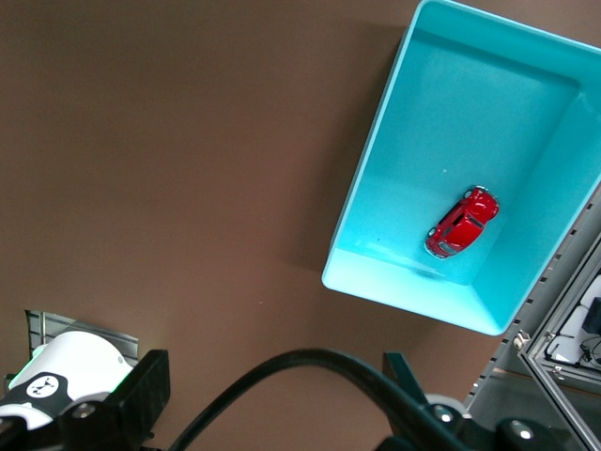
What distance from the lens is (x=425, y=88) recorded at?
16.42 inches

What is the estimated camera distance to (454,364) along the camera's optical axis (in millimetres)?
558

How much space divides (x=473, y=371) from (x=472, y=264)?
0.623 ft

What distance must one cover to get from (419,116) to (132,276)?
45.1 cm

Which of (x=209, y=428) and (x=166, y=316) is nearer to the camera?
(x=166, y=316)

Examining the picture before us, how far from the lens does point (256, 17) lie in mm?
400

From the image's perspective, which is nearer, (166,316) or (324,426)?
(166,316)

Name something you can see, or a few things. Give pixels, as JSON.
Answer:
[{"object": "black cable", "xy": [310, 358]}]

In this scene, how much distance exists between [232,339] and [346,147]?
340 millimetres

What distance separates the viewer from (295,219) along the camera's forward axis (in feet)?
1.595

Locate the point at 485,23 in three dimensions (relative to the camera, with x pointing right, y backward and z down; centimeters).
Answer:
(16.7, -32.9, -18.6)

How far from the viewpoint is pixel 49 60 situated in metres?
0.430

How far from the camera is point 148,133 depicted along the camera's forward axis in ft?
1.494

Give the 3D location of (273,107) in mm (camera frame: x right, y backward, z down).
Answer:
(-35, -435, -143)

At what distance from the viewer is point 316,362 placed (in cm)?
13.2

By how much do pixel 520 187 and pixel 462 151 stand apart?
3.57 inches

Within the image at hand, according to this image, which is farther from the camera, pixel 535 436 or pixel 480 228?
pixel 480 228

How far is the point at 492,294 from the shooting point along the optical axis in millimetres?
454
